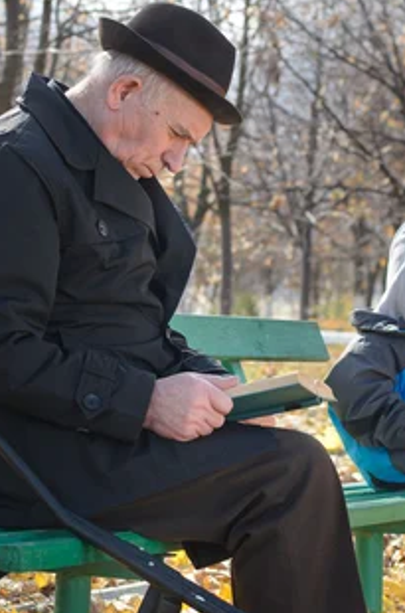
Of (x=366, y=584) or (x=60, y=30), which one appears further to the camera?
(x=60, y=30)

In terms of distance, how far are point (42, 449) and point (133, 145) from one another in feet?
2.30

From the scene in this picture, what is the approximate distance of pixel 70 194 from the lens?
9.64 feet

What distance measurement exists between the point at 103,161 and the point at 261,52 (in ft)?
33.5

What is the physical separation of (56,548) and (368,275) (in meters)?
27.8

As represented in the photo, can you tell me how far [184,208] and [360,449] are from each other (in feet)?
45.1

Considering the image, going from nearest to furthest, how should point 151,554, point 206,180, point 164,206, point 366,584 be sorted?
point 151,554, point 164,206, point 366,584, point 206,180

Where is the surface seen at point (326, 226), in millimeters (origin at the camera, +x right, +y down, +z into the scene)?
(2426, -1560, 27325)

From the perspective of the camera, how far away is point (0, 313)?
275cm

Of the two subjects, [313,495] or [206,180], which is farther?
[206,180]

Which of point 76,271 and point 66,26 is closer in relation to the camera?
point 76,271

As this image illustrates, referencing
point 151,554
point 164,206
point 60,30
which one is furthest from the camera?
point 60,30

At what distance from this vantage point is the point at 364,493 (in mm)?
4061

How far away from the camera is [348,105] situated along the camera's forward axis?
1968 cm

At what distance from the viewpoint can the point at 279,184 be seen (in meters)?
15.7

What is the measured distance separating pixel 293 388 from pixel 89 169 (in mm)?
668

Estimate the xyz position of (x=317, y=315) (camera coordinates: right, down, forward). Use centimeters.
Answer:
(242, 19, 2961)

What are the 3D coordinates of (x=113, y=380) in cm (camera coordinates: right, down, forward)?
(-18, 15, 281)

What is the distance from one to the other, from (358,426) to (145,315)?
3.72 feet

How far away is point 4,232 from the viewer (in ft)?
9.17

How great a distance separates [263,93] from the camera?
14.3 meters

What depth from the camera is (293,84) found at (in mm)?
19217

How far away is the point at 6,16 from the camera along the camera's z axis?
10.2 metres
